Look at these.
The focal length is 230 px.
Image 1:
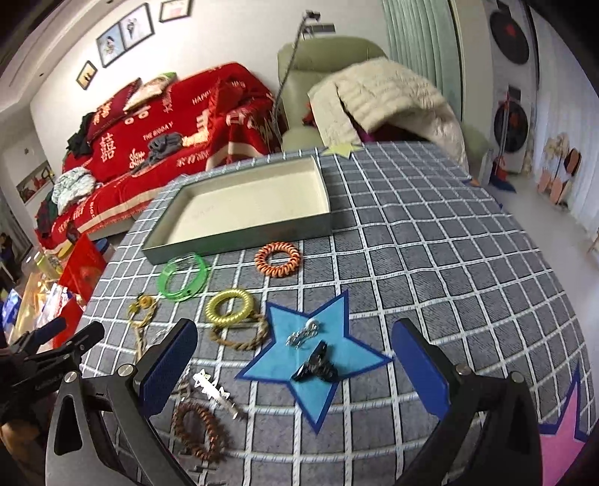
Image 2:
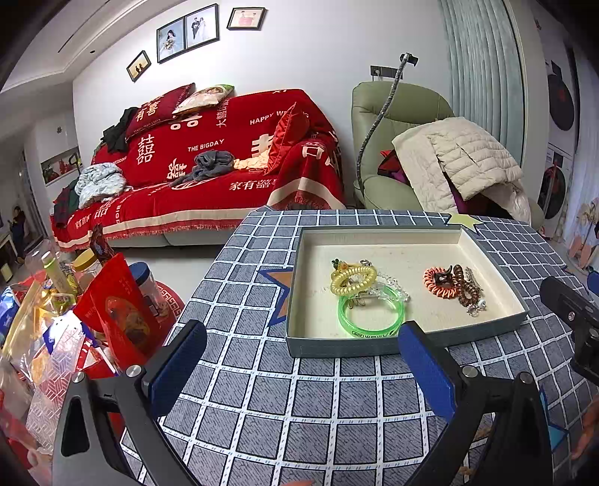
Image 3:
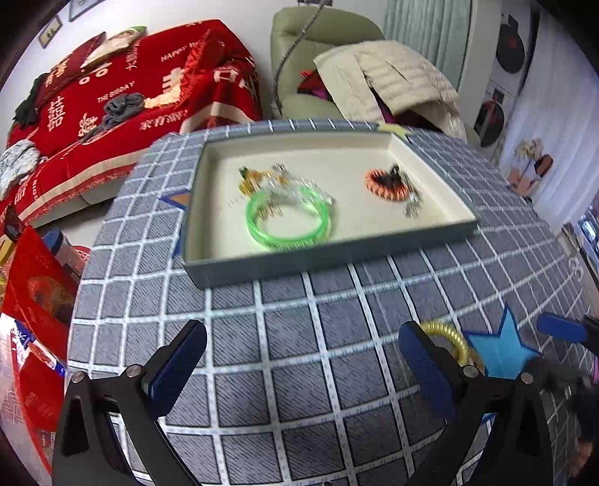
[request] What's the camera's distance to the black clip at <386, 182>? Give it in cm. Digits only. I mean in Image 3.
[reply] 24.6
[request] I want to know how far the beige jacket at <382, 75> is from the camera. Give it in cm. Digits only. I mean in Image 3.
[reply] 52.0
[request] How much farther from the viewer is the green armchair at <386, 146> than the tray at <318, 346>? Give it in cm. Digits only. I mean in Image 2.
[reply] 87.9
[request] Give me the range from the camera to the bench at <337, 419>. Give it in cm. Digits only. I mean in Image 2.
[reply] 15.8
